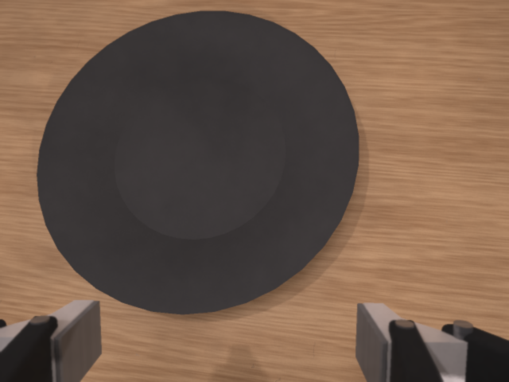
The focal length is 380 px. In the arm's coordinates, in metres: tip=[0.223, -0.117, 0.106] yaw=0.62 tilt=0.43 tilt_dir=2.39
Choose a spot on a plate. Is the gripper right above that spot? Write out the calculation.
Plate: pixel (198, 162)
Going straight down, the gripper lands at: (254, 322)
Error right in the picture ≈ -0.033 m
Error up in the picture ≈ 0.088 m
Picture right, in the arm's axes = (cos(yaw), sin(yaw)) = (cos(0.62), sin(0.62)) = (0.814, 0.581)
Picture up, in the arm's axes = (-sin(yaw), cos(yaw)) = (-0.581, 0.814)
Move = error right * picture right + error up * picture up = -0.033 * (0.814, 0.581) + 0.088 * (-0.581, 0.814) = (-0.078, 0.052) m
Goal = tip + move = (0.223, -0.117) + (-0.078, 0.052) = (0.145, -0.065) m
Distance to move = sqrt((-0.078)^2 + 0.052^2) = 0.094 m
Lined up (within 0.02 m)? 0.094 >= 0.02, so no
